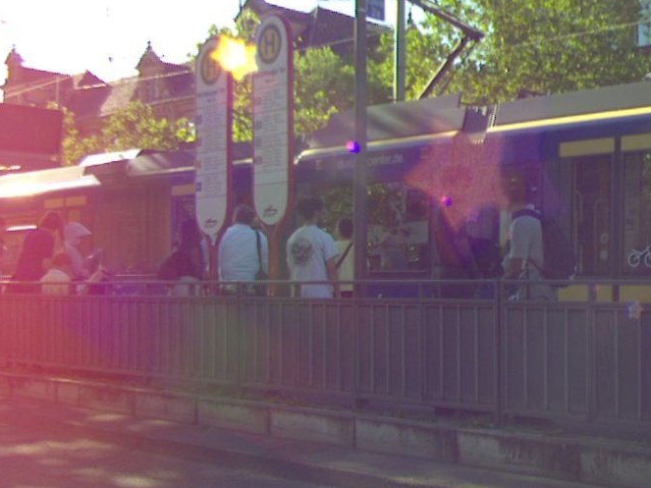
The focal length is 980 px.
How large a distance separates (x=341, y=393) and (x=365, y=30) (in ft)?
8.85

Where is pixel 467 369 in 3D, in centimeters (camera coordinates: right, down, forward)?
(96, 82, 656)

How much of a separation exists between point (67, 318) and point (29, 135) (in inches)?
222

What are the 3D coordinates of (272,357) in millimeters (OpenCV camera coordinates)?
(-386, 886, 8138)

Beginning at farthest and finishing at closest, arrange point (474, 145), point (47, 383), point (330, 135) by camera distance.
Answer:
point (330, 135)
point (474, 145)
point (47, 383)

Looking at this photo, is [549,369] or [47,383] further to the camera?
[47,383]

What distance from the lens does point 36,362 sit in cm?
1114

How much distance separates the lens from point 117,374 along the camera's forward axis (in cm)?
990

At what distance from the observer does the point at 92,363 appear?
10216 millimetres

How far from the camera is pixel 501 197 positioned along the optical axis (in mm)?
6292

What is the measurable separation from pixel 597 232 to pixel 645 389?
486cm

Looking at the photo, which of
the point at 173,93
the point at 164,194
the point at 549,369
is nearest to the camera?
the point at 549,369

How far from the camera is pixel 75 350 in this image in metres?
10.5

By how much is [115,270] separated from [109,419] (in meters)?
1.64

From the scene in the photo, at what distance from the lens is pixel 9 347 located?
11734 mm

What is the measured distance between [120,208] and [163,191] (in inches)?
59.3

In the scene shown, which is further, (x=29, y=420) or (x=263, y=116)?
(x=29, y=420)

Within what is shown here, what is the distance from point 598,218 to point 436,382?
6334 mm

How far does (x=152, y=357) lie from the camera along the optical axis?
30.8 feet

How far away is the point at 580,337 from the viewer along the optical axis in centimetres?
578

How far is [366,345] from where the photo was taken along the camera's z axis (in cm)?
719

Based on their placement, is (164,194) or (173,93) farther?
(173,93)

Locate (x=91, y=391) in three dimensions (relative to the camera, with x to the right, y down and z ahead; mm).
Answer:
(-2130, 1355, 9958)
